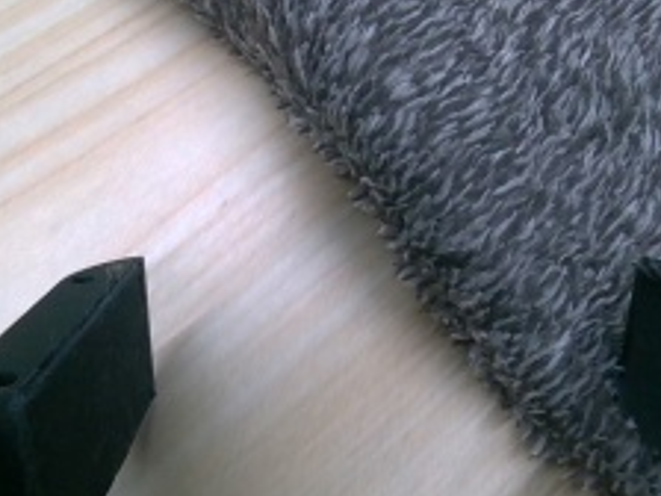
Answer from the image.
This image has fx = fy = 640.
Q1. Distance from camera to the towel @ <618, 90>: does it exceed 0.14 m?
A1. No

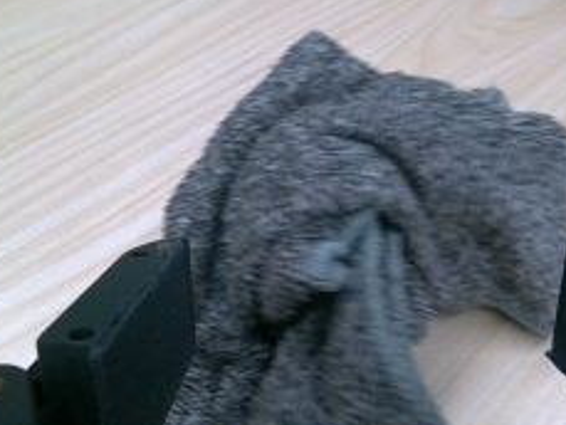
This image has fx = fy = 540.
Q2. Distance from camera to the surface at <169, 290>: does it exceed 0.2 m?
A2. No

